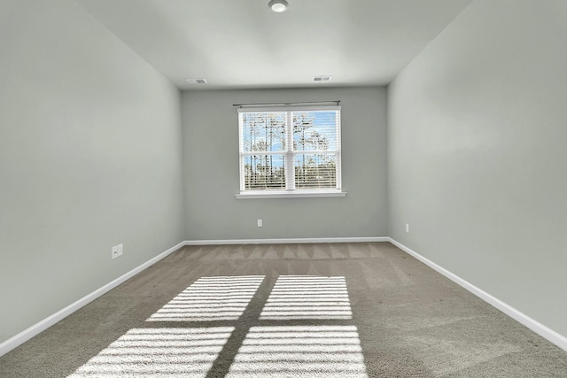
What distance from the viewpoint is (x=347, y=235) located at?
16.4 ft

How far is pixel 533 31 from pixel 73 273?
3.68 meters

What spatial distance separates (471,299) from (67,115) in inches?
139

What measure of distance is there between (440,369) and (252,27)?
3028mm

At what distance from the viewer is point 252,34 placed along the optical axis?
3.09 metres

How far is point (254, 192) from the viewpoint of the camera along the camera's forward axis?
198 inches

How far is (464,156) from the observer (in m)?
2.77

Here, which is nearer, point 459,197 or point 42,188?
point 42,188

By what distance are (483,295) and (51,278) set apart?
3294mm

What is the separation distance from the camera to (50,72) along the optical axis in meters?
2.22

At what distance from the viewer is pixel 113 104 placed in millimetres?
3031

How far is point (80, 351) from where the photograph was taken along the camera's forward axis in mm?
1817

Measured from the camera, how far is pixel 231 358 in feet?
5.64

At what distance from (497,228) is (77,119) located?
11.2 feet

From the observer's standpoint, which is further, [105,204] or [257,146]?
[257,146]

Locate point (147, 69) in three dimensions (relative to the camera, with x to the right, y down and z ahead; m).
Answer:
(-1.66, -1.46, 3.77)

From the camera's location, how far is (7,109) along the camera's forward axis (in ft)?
6.17

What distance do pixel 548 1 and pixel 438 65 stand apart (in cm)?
140

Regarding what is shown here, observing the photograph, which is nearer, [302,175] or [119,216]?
[119,216]

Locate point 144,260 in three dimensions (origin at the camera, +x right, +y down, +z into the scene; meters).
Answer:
(-1.65, 0.86, 3.67)

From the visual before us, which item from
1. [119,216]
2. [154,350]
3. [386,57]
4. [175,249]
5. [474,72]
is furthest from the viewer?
[175,249]

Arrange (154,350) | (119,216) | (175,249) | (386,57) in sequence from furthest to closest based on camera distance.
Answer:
(175,249), (386,57), (119,216), (154,350)

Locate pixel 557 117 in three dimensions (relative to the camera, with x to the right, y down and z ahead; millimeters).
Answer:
(1599, -418, 1795)
